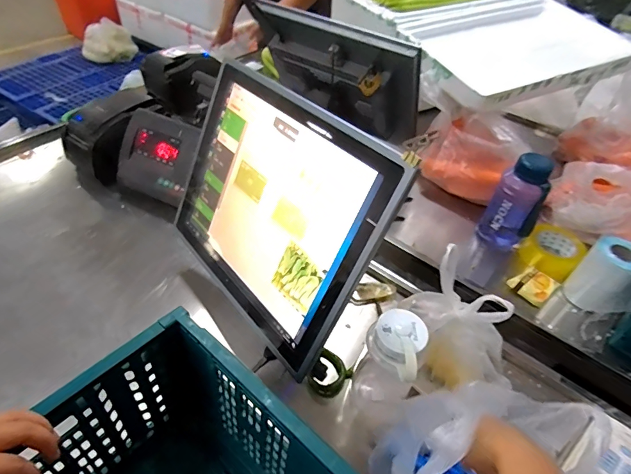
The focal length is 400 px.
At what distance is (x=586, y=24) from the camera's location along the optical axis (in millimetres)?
1220

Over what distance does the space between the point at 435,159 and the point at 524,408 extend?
648mm

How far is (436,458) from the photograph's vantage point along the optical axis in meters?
0.360

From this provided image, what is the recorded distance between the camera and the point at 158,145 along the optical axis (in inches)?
34.78

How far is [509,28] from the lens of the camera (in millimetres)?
1148

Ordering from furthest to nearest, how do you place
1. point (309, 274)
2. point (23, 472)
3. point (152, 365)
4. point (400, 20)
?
1. point (400, 20)
2. point (309, 274)
3. point (152, 365)
4. point (23, 472)

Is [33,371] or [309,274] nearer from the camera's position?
[309,274]

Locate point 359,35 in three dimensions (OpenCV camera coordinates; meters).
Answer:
(0.085, -0.398, 0.797)

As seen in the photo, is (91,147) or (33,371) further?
(91,147)

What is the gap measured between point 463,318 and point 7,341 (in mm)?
765

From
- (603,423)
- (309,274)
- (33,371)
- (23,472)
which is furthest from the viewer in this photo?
(33,371)

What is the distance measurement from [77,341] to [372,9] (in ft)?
3.511

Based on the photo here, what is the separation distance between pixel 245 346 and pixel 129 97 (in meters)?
0.641

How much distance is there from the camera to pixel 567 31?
3.876ft

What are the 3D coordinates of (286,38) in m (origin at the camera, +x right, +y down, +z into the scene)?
(-0.068, -0.446, 0.902)

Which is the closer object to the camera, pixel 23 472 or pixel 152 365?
pixel 23 472

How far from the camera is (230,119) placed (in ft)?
2.111

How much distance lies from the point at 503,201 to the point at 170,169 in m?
0.713

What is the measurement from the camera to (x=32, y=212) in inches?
37.21

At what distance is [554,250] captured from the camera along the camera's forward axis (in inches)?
36.01

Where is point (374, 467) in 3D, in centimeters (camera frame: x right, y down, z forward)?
(7.1, 28.0, 49.3)

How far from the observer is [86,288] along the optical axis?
75.1 cm

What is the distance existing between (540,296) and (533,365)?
0.166m
